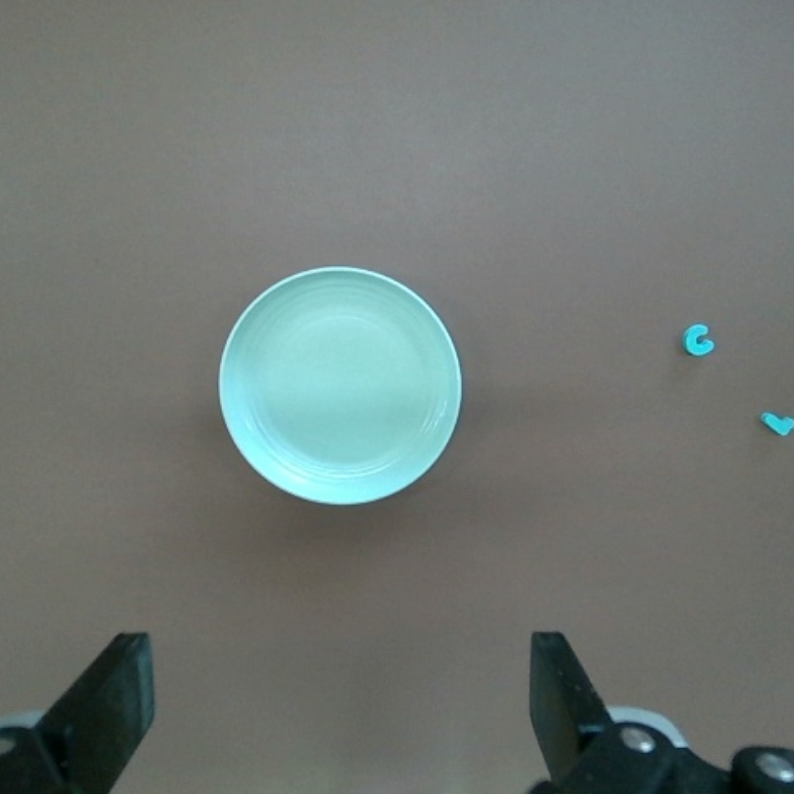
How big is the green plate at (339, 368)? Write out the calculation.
Actual size ≈ 19.5 cm
Edge pixels: (220, 385), (460, 385)
Size in pixels = 460 - 220 = 240 px
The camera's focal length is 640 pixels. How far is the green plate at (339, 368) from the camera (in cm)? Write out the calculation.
Distance from the camera = focal length × actual size / size in pixels = 640 × 19.5 / 240 = 52.0 cm
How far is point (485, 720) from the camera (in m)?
0.614
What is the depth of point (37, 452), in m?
0.559
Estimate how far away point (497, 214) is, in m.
0.518
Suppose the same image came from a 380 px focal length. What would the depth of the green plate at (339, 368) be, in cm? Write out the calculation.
Distance from the camera = focal length × actual size / size in pixels = 380 × 19.5 / 240 = 30.9 cm
